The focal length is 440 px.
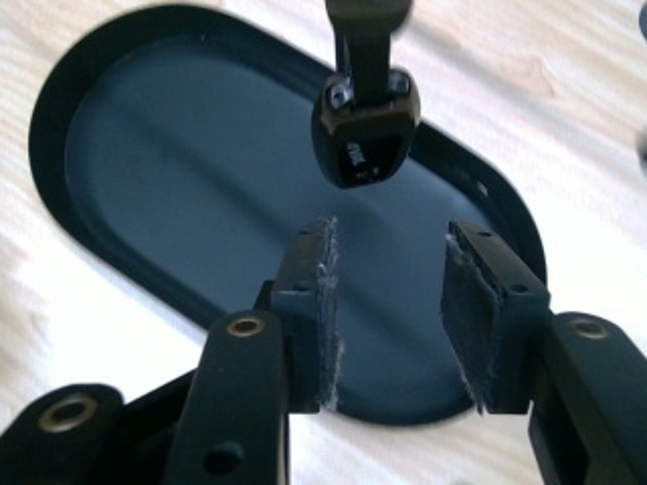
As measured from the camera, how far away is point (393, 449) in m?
0.236

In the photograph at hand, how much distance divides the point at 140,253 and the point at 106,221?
29mm

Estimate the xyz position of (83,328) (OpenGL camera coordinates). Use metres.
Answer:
(-0.135, -0.049, -0.258)

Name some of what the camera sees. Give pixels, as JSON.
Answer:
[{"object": "small dark watch", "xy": [364, 138]}]

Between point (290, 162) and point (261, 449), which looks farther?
point (290, 162)

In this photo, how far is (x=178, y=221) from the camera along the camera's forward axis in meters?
0.264

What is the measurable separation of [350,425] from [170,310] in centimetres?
12.0

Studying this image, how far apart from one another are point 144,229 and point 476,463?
0.228 metres

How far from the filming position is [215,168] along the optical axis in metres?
0.267

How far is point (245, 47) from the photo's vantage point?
0.899 ft

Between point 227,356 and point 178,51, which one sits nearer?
point 227,356

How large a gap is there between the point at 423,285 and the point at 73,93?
0.235m

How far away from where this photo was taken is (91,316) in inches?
10.19

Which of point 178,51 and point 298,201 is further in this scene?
point 178,51

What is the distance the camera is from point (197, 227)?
0.262 m

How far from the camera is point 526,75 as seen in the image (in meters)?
0.268

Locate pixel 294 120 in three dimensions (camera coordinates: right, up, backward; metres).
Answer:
(-0.017, 0.074, -0.269)

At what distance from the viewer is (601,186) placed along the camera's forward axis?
9.97 inches
